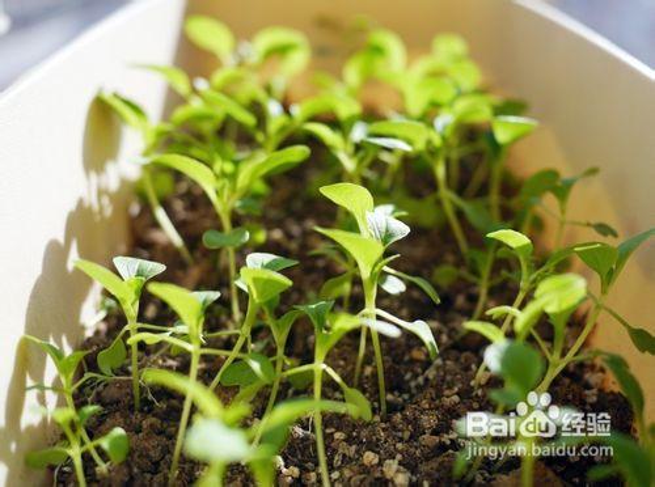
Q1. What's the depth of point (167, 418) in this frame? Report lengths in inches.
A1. 13

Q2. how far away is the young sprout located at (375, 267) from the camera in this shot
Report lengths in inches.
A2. 12

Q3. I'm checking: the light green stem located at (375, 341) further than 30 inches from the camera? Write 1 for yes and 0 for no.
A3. 0

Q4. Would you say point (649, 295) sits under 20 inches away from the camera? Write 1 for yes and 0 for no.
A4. 1

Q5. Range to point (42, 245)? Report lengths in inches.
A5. 13

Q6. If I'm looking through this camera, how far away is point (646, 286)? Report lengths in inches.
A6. 13

